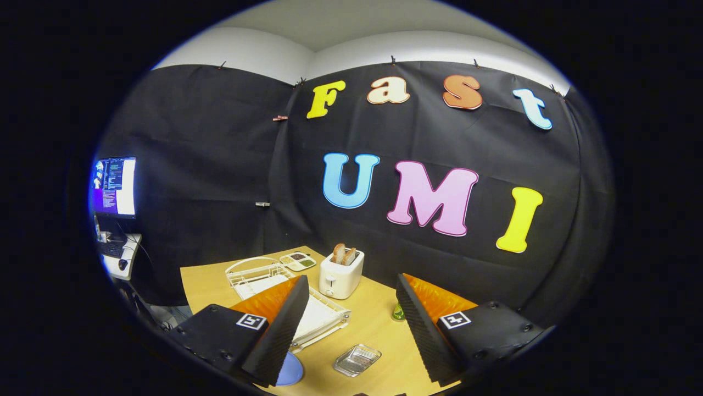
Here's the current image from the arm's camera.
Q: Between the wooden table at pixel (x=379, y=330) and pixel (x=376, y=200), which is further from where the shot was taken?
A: Pixel (x=376, y=200) sits farther back.
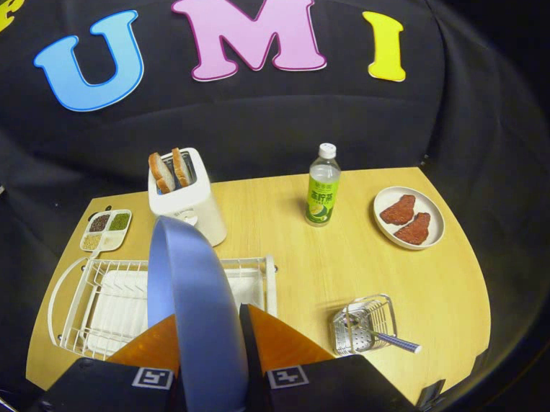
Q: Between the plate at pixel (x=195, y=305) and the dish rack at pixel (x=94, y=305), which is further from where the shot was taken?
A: The dish rack sits farther back.
